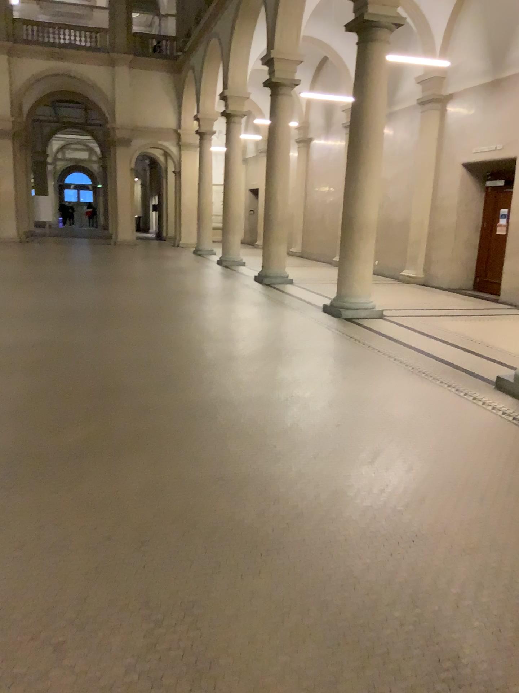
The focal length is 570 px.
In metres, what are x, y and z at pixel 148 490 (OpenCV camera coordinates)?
(-0.60, 0.83, 3.14)

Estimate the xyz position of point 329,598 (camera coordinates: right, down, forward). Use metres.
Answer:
(0.29, 1.04, 2.31)

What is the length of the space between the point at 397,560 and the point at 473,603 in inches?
14.5

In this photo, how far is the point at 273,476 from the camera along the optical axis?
3.38m

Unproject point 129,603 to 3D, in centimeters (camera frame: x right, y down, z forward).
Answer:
(-50, 103, 223)

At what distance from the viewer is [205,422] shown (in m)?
4.20

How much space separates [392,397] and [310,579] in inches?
106

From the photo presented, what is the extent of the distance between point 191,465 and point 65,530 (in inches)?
36.6

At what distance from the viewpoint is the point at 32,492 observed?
306cm

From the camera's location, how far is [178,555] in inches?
101

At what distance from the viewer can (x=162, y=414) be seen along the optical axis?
14.1ft

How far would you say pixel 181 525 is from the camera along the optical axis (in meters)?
2.81

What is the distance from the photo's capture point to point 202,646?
79.6 inches

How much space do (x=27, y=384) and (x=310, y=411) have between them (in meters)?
2.36

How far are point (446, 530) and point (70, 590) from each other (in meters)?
1.78

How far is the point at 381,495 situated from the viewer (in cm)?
319

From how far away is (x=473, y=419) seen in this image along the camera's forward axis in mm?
4480

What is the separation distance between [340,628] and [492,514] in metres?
1.30
